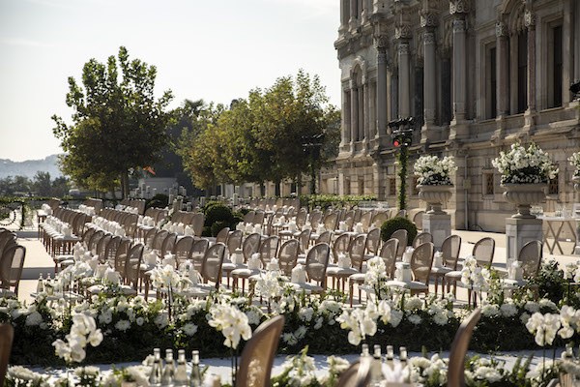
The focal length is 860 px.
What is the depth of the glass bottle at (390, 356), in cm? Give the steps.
Opposite edges: (390, 345), (390, 367)
Physical size: about 13.3 cm
Size in the image = 367 - 345 = 22 px
Distance = focal length * physical size / size in the image = 860 * 13.3 / 22 = 519.9 cm
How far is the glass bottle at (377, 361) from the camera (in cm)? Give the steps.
Opposite edges: (377, 344), (377, 382)
Physical size: about 22.7 cm
Size in the image = 382 - 344 = 38 px
Distance = focal length * physical size / size in the image = 860 * 22.7 / 38 = 513.7 cm
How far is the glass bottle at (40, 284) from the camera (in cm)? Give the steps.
Opposite edges: (41, 273), (39, 293)
Physical size: about 27.2 cm
Size in the image = sqrt((41 - 39)^2 + (293 - 273)^2) = 20 px
Distance = focal length * physical size / size in the image = 860 * 27.2 / 20 = 1169.6 cm
